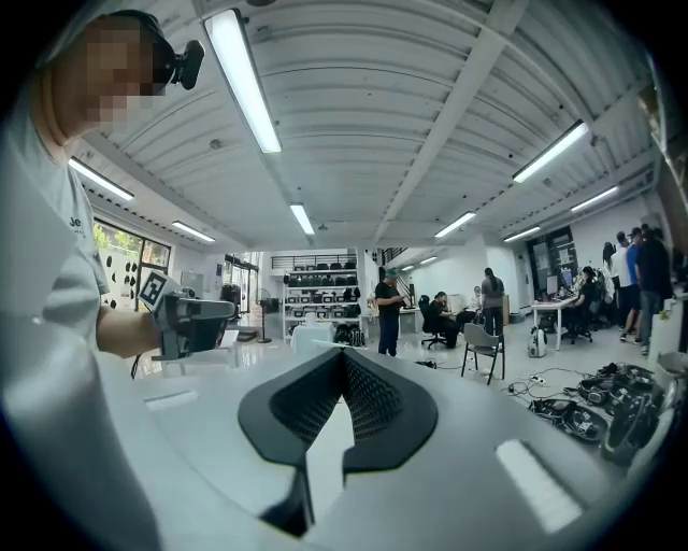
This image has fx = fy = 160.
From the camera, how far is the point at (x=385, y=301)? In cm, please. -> It's 241.8 cm away.
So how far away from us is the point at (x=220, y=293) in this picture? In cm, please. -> Roughly 510.4 cm from the viewpoint.
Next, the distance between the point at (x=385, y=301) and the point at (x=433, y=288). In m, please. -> I get 3.613 m.
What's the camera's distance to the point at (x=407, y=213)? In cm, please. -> 335.5 cm or so.
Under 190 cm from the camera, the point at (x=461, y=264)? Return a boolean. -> false
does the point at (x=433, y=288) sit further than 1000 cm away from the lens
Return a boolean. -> false
